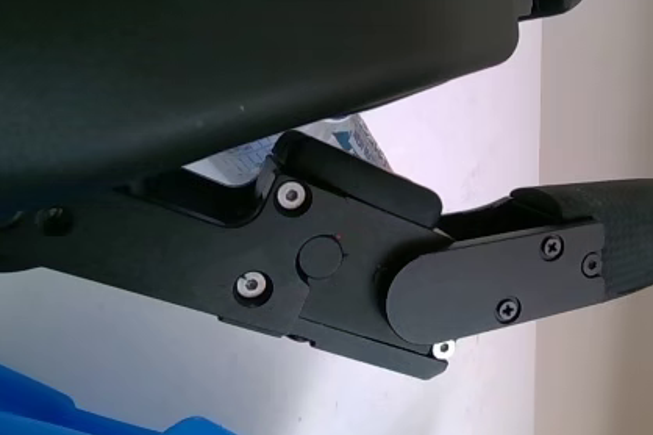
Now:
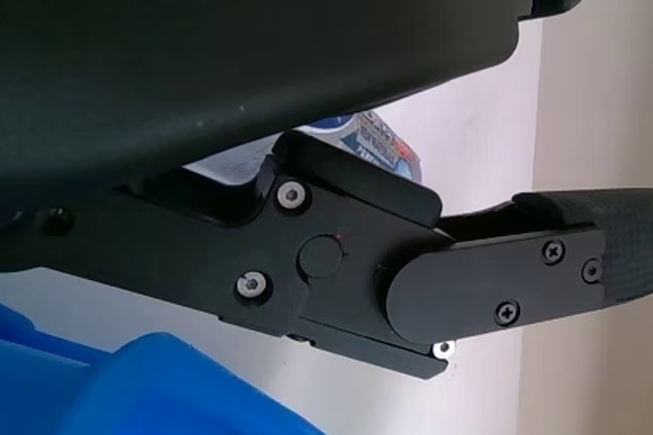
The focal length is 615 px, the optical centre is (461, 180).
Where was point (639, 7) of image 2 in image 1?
[633, 54]
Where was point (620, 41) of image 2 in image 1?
[617, 87]
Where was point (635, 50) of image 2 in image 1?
[631, 96]
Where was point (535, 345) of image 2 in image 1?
[549, 385]
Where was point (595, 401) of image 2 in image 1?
out of view
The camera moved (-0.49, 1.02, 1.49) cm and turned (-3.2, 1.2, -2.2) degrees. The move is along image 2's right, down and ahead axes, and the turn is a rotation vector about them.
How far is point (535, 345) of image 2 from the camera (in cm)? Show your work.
Match in image 1: (549, 385)
Lens distortion: small
Without the rotation = (549, 385) rotated by (3.2, -1.2, 2.2) degrees = (527, 350)
Shift in x = 527 − 535 = -8 px, too small to triangulate
Depth ≈ 61.6 cm
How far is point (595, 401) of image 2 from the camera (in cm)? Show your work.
Match in image 1: out of view, so can't triangulate
Depth ≈ 62.7 cm
